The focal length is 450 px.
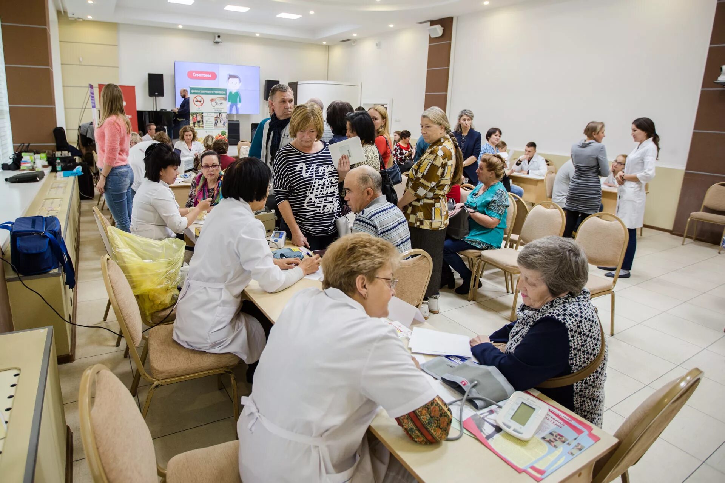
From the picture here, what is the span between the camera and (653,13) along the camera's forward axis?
6.51m

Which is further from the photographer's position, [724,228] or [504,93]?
[504,93]

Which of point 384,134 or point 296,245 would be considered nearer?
point 296,245

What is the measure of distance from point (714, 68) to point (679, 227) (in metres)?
2.20

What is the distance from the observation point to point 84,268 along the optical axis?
15.0 feet

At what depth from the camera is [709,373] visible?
3.08m

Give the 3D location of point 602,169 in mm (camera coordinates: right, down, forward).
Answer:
(2601, -779, 4902)

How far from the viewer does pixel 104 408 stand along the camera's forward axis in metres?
1.08

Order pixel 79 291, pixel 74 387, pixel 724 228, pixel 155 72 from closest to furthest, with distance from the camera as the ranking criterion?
1. pixel 74 387
2. pixel 79 291
3. pixel 724 228
4. pixel 155 72

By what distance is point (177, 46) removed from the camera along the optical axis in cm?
1146

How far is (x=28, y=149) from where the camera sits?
6.51m

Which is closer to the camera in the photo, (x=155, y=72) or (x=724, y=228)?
(x=724, y=228)

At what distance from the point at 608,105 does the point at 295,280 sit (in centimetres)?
685

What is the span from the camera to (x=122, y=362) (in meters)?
2.90

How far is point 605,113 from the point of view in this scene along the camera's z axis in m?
7.18

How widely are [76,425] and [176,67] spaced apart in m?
10.9

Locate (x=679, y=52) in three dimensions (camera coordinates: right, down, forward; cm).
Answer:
(443, -265, 633)

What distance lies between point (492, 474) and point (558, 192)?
5.55 meters

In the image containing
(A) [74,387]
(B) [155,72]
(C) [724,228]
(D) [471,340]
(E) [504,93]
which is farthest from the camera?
(B) [155,72]

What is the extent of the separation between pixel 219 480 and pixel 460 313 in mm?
2739

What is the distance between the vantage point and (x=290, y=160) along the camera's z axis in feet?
9.50

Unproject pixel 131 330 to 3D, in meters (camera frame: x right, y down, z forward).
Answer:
(-0.99, 0.38, 1.95)

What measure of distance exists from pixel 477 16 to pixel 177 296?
8.59 metres
